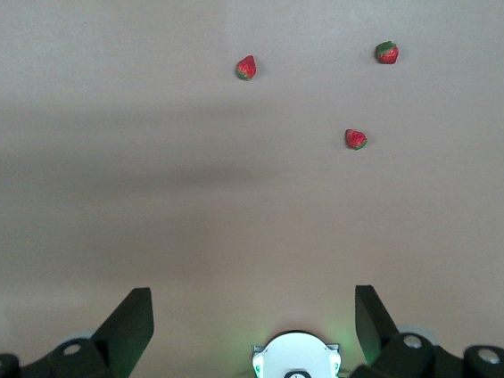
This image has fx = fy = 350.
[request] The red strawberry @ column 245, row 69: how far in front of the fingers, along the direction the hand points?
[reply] 40.6 cm
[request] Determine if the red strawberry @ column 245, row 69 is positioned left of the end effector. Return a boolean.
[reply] True
